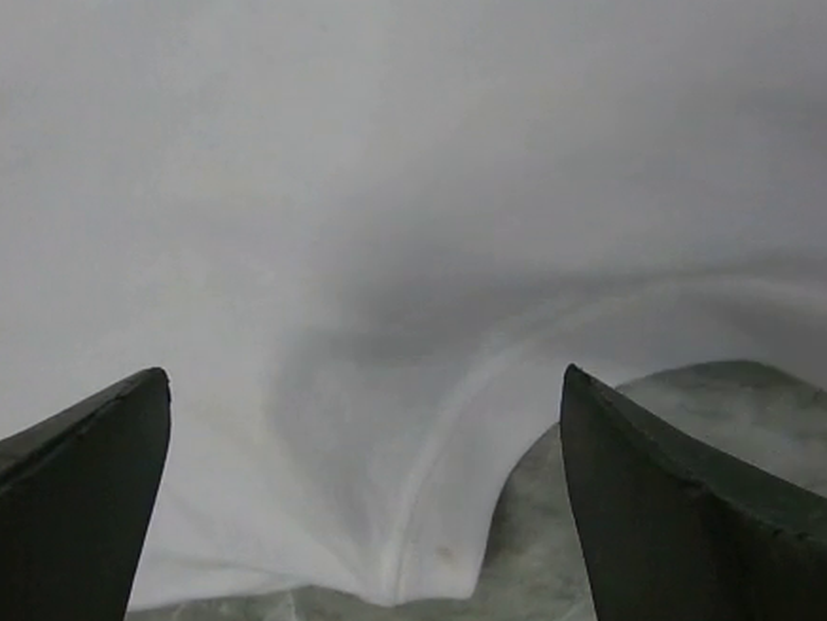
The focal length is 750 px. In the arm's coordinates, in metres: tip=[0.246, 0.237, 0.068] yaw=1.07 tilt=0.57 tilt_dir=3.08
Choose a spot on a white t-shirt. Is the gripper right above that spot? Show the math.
White t-shirt: at (362, 139)
Going straight down, the gripper lands at: (427, 291)
Gap right in the picture ~ -0.018 m
Gap up in the picture ~ 0.041 m
Picture right, in the arm's axes = (cos(yaw), sin(yaw)) = (cos(1.07), sin(1.07)) = (0.480, 0.877)
Picture up, in the arm's axes = (-sin(yaw), cos(yaw)) = (-0.877, 0.480)
Move = gap right * picture right + gap up * picture up = -0.018 * (0.480, 0.877) + 0.041 * (-0.877, 0.480) = (-0.045, 0.004) m
New position = tip + move = (0.246, 0.237) + (-0.045, 0.004) = (0.201, 0.241) m
Length of the move = sqrt((-0.045)**2 + 0.004**2) = 0.045 m
Lined up (within 0.02 m)? 0.045 >= 0.02, so no
